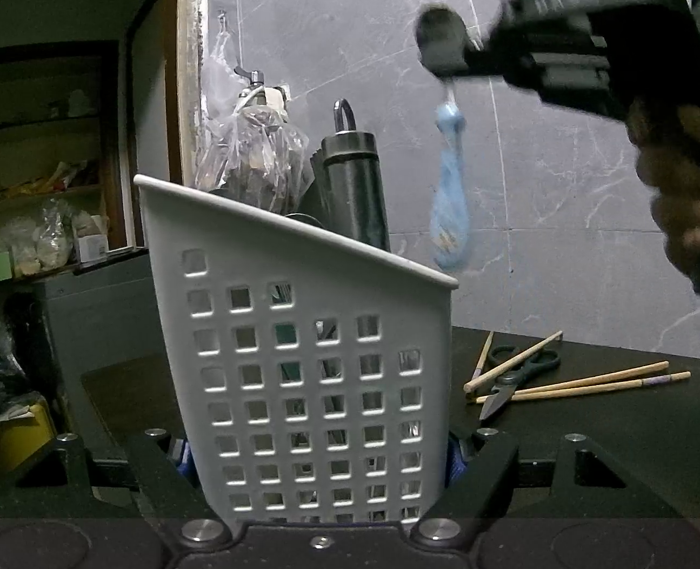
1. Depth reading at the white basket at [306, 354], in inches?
About 3.6 in
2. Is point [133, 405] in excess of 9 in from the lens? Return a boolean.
True
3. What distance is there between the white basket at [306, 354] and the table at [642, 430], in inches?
About 11.9 in
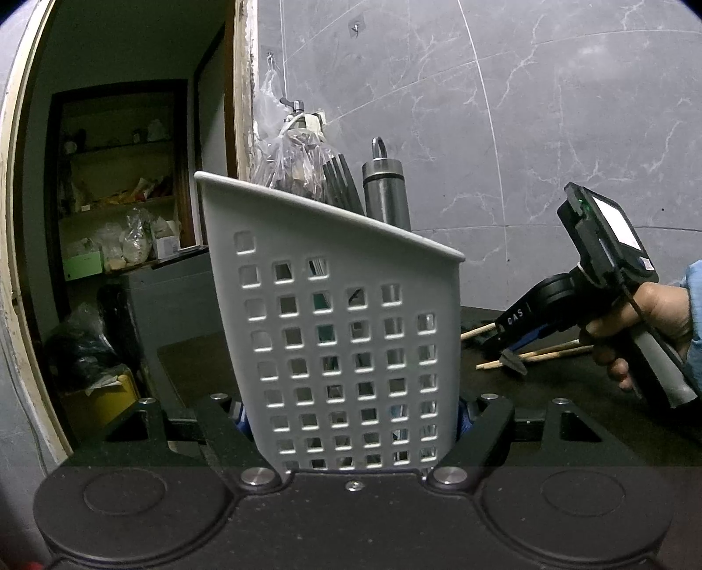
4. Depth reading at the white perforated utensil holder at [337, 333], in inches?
About 3.7 in
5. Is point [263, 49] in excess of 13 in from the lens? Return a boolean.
True
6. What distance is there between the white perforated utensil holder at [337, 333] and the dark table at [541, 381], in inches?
About 10.6 in
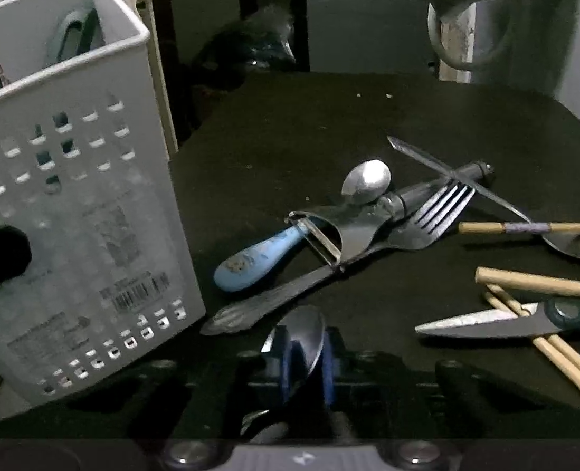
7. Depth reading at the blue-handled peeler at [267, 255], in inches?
About 8.6 in
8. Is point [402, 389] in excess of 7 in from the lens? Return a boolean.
False
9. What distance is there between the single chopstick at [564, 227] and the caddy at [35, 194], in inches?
About 11.6 in
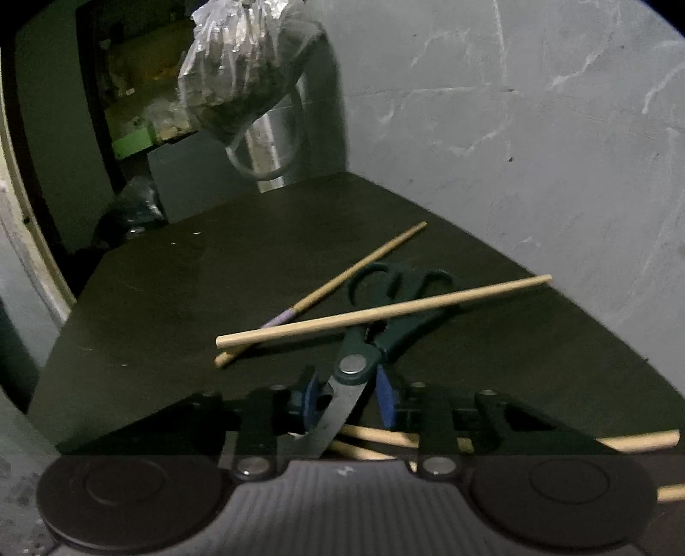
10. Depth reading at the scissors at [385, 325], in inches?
About 7.9 in
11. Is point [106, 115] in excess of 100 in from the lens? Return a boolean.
False
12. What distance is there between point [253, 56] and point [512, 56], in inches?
About 14.2 in
